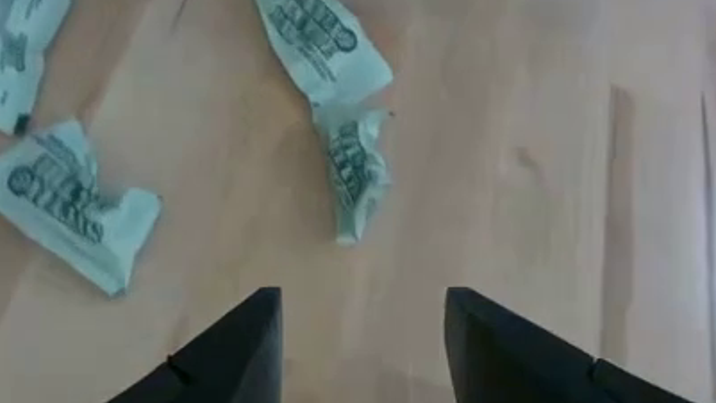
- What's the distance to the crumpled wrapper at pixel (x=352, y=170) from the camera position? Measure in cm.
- From where the picture was taken, the crumpled wrapper at pixel (x=352, y=170) is about 18 cm away.
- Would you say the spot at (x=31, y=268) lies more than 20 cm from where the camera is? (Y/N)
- N
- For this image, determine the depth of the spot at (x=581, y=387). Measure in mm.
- The z-distance from the camera to the spot at (x=581, y=387) is 68 mm.
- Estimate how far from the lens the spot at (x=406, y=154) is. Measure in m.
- Along the camera's viewing axis, the spot at (x=406, y=154) is 0.20 m out.
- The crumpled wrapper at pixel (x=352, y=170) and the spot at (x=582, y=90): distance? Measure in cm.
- Measured point to point, the crumpled wrapper at pixel (x=352, y=170) and the spot at (x=582, y=90) are 11 cm apart.
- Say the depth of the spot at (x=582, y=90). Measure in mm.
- The estimated depth of the spot at (x=582, y=90) from the camera is 236 mm.
